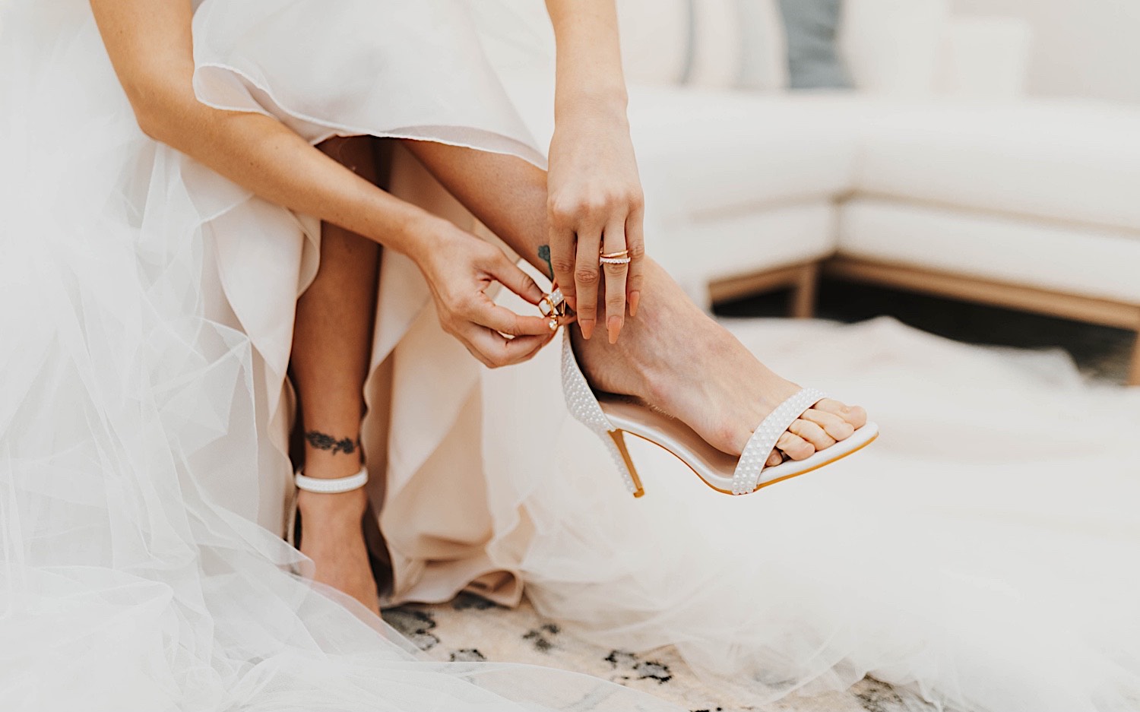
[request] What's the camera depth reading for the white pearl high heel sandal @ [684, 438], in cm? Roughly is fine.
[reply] 109 centimetres
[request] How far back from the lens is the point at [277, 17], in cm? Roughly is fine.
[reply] 108 centimetres
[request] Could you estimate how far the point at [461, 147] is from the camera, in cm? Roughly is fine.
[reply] 109 centimetres
